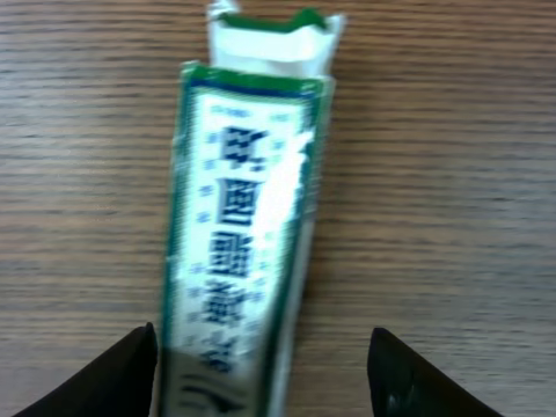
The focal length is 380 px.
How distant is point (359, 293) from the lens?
0.375 ft

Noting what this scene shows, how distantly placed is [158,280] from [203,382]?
0.037m

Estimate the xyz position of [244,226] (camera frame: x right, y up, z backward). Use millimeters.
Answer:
(-7, -4, -79)

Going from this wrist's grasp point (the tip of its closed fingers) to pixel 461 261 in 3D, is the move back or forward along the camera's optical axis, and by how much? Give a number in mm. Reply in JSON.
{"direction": "forward", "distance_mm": 19}

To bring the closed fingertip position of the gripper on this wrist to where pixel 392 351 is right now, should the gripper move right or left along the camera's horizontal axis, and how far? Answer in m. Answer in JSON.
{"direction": "right", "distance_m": 0.028}

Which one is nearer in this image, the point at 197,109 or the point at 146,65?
the point at 197,109

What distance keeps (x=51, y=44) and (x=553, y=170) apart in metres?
0.146

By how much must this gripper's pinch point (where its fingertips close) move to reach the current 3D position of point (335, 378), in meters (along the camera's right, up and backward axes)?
(0.022, -0.019, -0.023)

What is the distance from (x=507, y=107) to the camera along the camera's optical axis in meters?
0.108

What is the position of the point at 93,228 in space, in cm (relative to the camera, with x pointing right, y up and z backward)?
(-5.4, -0.6, -10.7)

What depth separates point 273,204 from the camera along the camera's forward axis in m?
0.078

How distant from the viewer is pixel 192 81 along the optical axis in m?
0.075

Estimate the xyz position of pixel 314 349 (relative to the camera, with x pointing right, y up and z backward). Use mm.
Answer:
(11, -43, -116)

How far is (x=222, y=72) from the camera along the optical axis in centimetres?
7.4

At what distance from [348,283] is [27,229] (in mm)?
96

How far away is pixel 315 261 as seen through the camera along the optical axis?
11.2 centimetres

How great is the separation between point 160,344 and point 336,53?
0.284ft

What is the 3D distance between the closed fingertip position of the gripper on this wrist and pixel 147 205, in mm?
50

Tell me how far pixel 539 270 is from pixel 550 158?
0.110ft

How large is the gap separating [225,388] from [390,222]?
0.064 meters

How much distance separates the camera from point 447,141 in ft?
0.355

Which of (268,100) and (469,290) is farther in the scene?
(469,290)

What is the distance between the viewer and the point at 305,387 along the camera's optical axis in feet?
0.388

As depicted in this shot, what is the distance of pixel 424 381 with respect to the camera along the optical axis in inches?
2.64
